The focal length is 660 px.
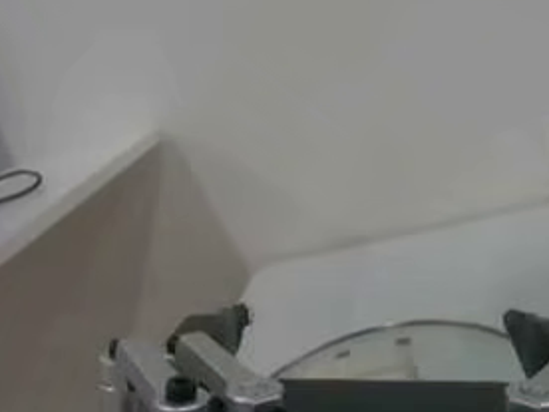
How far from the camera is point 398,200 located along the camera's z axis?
0.787 m

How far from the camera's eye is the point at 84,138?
86.5 cm

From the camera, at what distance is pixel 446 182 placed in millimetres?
764

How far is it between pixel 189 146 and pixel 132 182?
96 millimetres

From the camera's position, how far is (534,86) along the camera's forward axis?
70.0cm

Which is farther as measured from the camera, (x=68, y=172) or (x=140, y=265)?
(x=140, y=265)

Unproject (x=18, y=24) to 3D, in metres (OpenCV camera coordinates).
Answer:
(-0.313, -0.224, 0.833)

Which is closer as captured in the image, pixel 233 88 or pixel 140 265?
pixel 233 88

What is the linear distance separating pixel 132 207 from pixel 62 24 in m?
0.244

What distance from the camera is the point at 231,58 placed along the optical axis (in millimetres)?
779

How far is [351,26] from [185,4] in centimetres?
19.7

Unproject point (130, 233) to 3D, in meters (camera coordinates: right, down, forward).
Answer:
(-0.187, 0.035, 0.900)

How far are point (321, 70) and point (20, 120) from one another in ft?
1.317

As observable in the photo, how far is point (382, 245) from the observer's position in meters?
0.767

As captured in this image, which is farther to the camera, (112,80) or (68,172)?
(112,80)

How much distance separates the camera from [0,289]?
3.231ft

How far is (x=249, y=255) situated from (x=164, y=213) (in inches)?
4.88

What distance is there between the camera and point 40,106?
86.5 cm

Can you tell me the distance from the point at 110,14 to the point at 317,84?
0.263m

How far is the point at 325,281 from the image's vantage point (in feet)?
2.429

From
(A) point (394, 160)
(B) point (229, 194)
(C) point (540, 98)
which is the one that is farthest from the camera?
(B) point (229, 194)

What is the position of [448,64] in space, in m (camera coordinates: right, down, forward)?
(0.197, -0.160, 0.715)

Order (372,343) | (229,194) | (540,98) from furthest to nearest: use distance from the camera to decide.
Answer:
1. (229,194)
2. (540,98)
3. (372,343)
